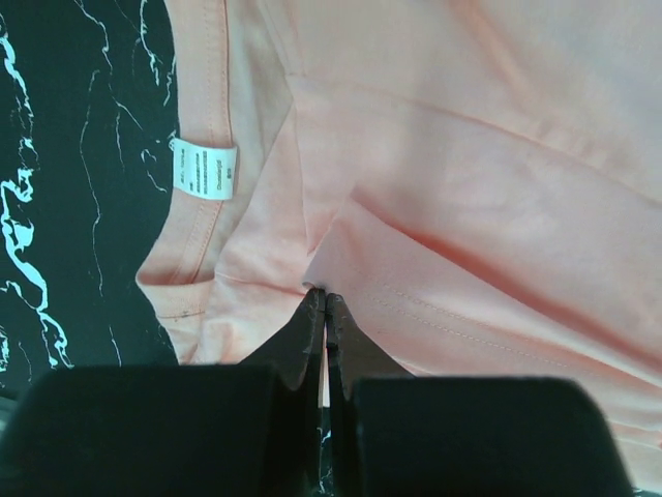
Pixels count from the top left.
From the viewpoint of this photo, point (329, 115) is 17.0cm away.
Looking through the camera, point (204, 92) is about 17.9cm away.
In the comparison between point (19, 253) and point (610, 340), the closer to the camera is point (610, 340).
From point (610, 340) to point (190, 91) it is 21.7cm.
In camera coordinates, point (374, 403) has a depth of 3.3cm.
Seen from the camera, point (260, 92) lies at a depth of 17.4cm.
Along the camera's viewing axis, point (190, 91) is 18.2cm out.
